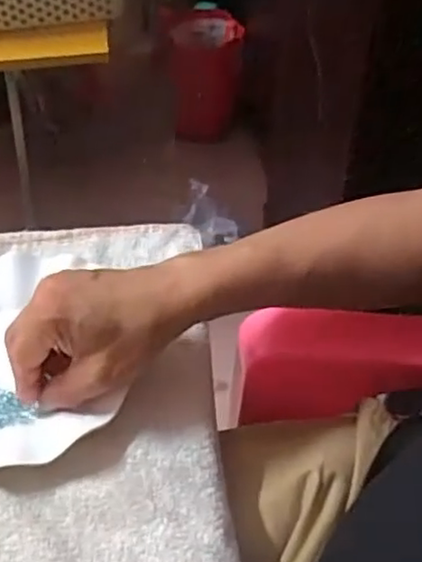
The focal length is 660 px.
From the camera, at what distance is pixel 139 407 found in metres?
0.435

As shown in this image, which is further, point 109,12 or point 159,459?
point 109,12

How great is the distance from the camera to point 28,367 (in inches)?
16.38

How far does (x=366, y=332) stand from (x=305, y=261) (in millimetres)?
112

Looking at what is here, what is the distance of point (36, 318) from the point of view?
39.9cm

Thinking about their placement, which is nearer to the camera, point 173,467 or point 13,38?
point 173,467

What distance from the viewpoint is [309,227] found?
46.0cm

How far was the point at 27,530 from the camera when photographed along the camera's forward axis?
394 millimetres

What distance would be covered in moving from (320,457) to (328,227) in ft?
0.532

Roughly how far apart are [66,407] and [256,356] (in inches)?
5.78

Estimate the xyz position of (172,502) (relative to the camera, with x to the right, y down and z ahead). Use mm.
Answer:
(-24, 137, 411)

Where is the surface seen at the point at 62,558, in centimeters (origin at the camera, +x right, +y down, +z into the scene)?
(-8.6, 16.2, 38.2)

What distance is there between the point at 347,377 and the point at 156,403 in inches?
6.44

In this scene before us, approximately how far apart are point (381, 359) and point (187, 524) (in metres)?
0.200

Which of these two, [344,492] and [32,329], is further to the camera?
[344,492]

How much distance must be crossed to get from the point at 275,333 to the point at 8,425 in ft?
0.684

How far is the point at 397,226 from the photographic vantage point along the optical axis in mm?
460

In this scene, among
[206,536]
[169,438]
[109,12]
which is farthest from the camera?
[109,12]

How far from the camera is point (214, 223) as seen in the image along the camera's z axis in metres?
1.162

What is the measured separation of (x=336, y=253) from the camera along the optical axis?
45.4 cm

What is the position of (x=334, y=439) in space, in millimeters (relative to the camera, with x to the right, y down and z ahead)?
(90, 116, 489)

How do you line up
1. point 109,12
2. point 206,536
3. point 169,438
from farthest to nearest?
point 109,12, point 169,438, point 206,536

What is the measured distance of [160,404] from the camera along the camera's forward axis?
0.440 m
